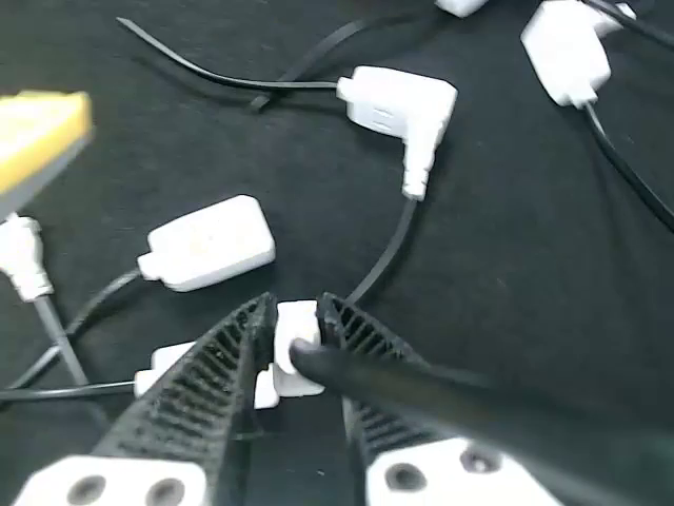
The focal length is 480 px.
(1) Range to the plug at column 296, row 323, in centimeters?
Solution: 12.7
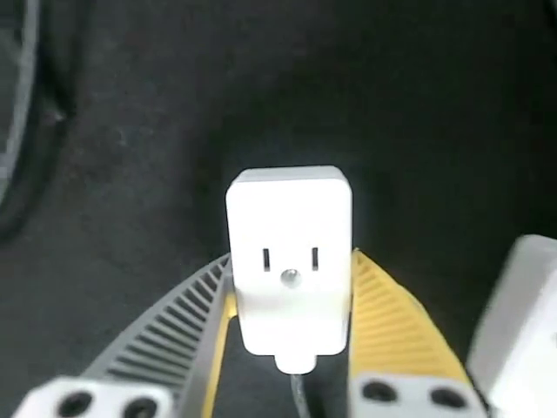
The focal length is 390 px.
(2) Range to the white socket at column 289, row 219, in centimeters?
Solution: 10.8
